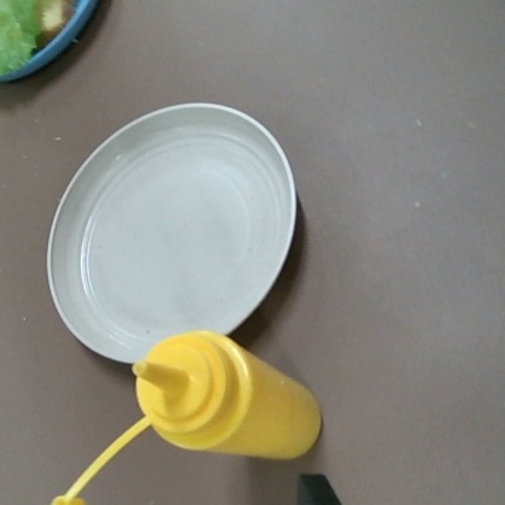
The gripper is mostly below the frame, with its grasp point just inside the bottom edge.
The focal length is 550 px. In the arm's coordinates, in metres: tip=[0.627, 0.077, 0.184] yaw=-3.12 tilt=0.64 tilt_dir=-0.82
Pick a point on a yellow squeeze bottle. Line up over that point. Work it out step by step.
Yellow squeeze bottle: at (207, 396)
Going straight down, the gripper lands at: (299, 480)
Error right in the picture ≈ 0.006 m (measured parallel to the ground, though from here the point appears left of the landing spot)
Error up in the picture ≈ 0.031 m
Picture right, in the arm's axes = (cos(yaw), sin(yaw)) = (cos(-3.12), sin(-3.12)) = (-1.000, -0.022)
Picture up, in the arm's axes = (-sin(yaw), cos(yaw)) = (0.022, -1.000)
Move = error right · picture right + error up · picture up = 0.006 · (-1.000, -0.022) + 0.031 · (0.022, -1.000) = (-0.005, -0.031) m
Goal = tip + move = (0.627, 0.077) + (-0.005, -0.031) = (0.622, 0.046) m
Length of the move = √((-0.005)² + (-0.031)²) = 0.031 m
Lined up already (within 0.02 m)? 0.031 ≥ 0.02, so no
